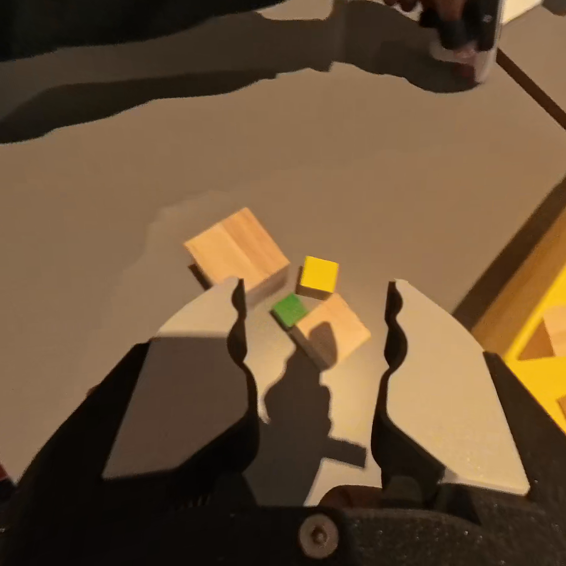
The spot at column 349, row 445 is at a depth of 241 millimeters.
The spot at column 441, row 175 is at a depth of 322 millimeters.
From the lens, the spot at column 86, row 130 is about 314 millimeters away.
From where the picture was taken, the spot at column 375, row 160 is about 323 millimeters away.
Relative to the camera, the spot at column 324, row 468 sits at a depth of 236 millimeters.
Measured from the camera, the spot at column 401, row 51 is 368 millimeters away.
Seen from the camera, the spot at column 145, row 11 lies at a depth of 237 millimeters.
